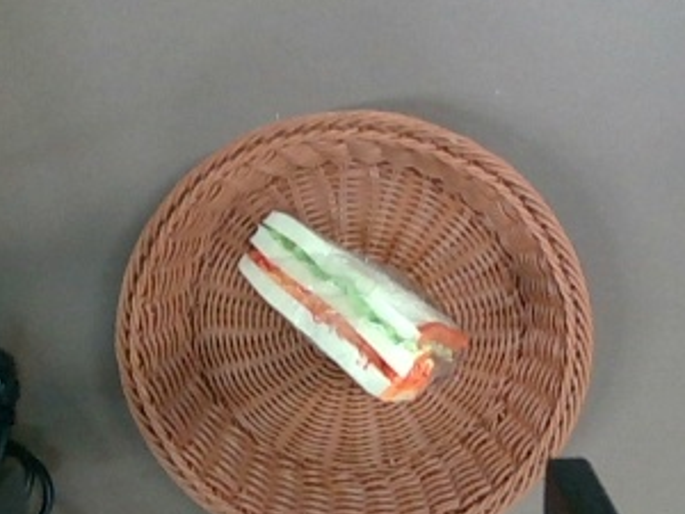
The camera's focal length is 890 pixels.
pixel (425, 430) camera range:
60.8 centimeters
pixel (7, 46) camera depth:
55.8 centimeters
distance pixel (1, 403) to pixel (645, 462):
43.0 centimeters
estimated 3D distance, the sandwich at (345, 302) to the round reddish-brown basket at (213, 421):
14.4 centimeters
